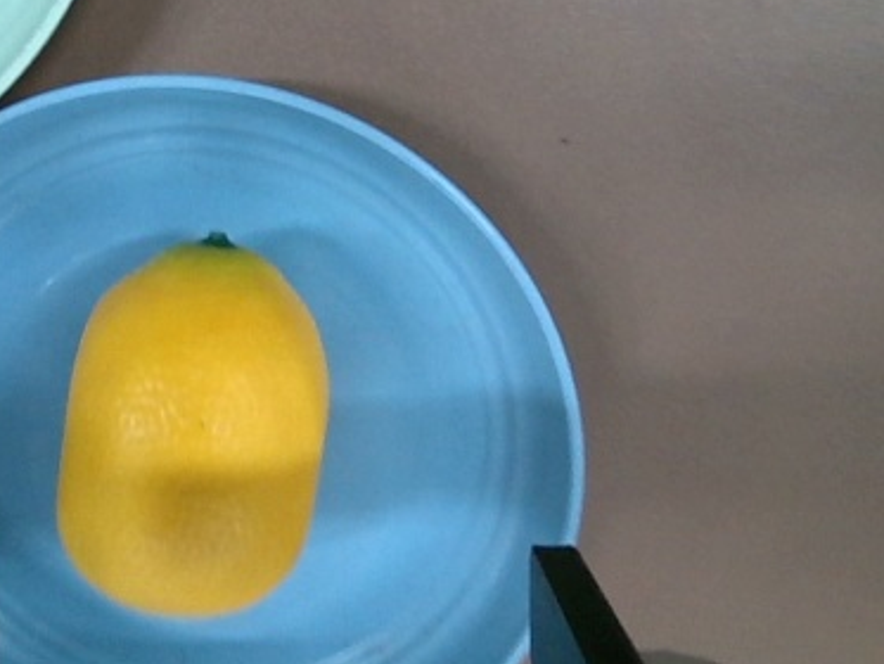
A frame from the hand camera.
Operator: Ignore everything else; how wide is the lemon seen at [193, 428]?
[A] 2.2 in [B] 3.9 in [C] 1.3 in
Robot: [A]
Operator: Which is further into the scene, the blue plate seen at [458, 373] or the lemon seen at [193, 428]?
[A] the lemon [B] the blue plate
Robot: [B]
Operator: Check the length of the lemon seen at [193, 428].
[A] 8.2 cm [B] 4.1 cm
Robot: [A]
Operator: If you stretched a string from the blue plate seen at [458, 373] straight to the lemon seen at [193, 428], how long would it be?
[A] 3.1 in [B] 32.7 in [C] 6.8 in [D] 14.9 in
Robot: [A]
